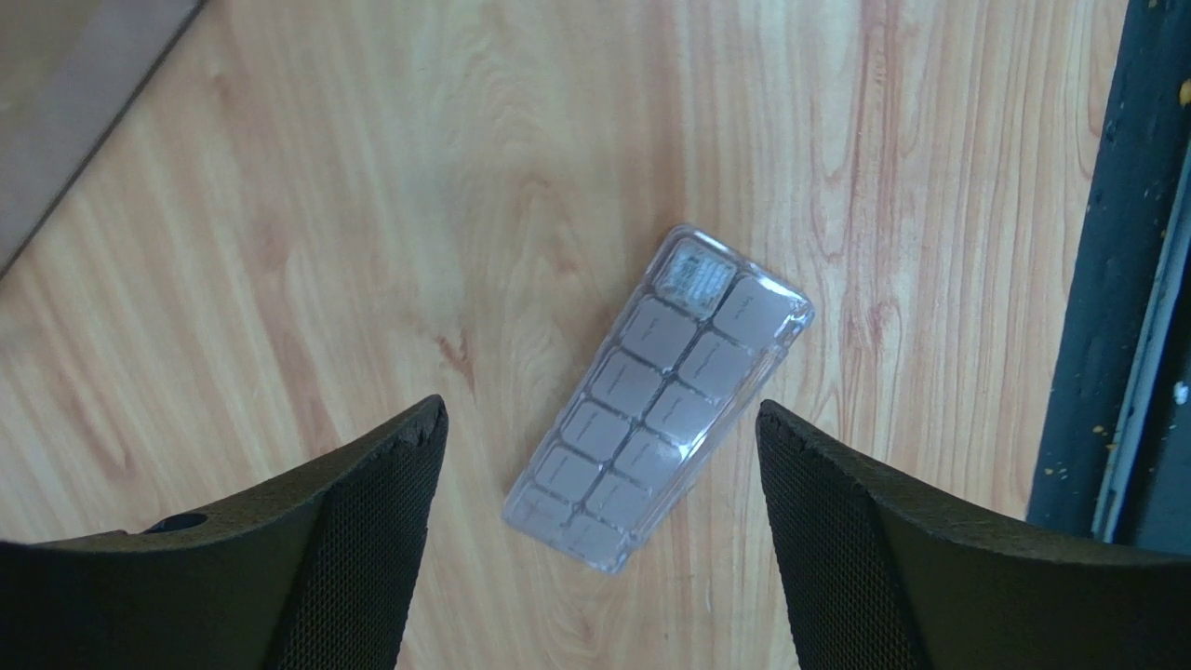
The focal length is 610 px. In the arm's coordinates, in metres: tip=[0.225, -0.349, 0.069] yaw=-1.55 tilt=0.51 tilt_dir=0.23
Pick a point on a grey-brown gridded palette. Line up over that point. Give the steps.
Grey-brown gridded palette: at (658, 396)
Going straight down, the gripper lands at: (620, 343)
Offset right in the picture ≈ 0.013 m
Offset up in the picture ≈ -0.018 m
Picture right, in the arm's axes = (cos(yaw), sin(yaw)) = (cos(-1.55), sin(-1.55)) = (0.021, -1.000)
Picture up, in the arm's axes = (-sin(yaw), cos(yaw)) = (1.000, 0.021)
Move = offset right × picture right + offset up × picture up = 0.013 × (0.021, -1.000) + (-0.018) × (1.000, 0.021) = (-0.018, -0.013) m
New position = tip + move = (0.225, -0.349) + (-0.018, -0.013) = (0.207, -0.362) m
Distance to move = √((-0.018)² + (-0.013)²) = 0.022 m
Lined up before the move (within 0.02 m)? 0.022 ≥ 0.02, so no
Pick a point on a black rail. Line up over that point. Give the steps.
Black rail: at (1117, 266)
Going straight down, the gripper lands at: (620, 343)
Offset right in the picture ≈ 0.154 m
Offset up in the picture ≈ 0.028 m
Picture right, in the arm's axes = (cos(yaw), sin(yaw)) = (cos(-1.55), sin(-1.55)) = (0.021, -1.000)
Picture up, in the arm's axes = (-sin(yaw), cos(yaw)) = (1.000, 0.021)
Move = offset right × picture right + offset up × picture up = 0.154 × (0.021, -1.000) + 0.028 × (1.000, 0.021) = (0.031, -0.153) m
New position = tip + move = (0.225, -0.349) + (0.031, -0.153) = (0.256, -0.502) m
Distance to move = √(0.031² + (-0.153)²) = 0.156 m
Lined up before the move (within 0.02 m)? 0.156 ≥ 0.02, so no
